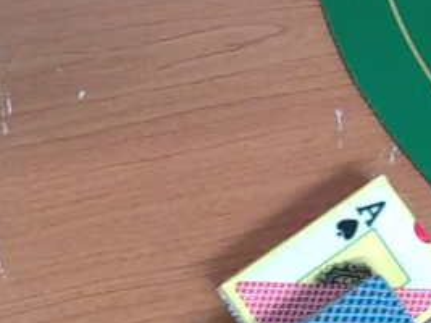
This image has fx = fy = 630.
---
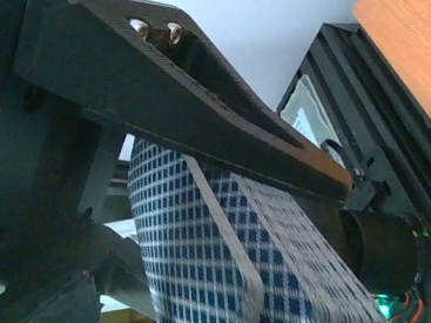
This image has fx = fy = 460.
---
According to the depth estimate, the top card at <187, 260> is nine centimetres from the camera.
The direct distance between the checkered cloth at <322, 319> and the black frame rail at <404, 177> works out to thirty-four centimetres.
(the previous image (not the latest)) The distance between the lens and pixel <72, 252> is thirty centimetres.
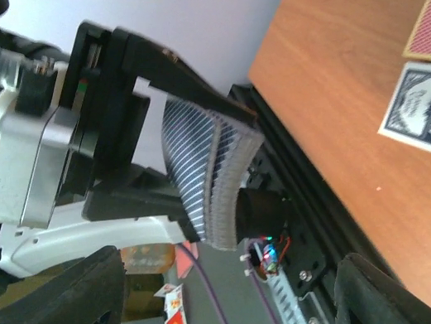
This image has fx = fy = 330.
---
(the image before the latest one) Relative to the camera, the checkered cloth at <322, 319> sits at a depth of six centimetres.
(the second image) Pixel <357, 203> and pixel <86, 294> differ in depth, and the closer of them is pixel <86, 294>.
